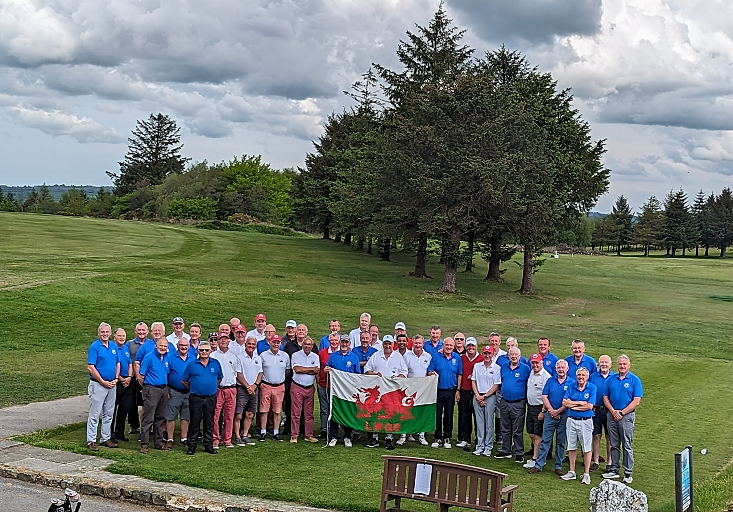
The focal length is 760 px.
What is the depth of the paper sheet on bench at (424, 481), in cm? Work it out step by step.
Edges: (425, 463), (421, 495)
True size ≈ 37.7 cm
Apparent size = √((425 - 421)² + (495 - 463)²) = 32 px
Depth = focal length × true size / apparent size = 760 × 37.7 / 32 = 895.4 cm
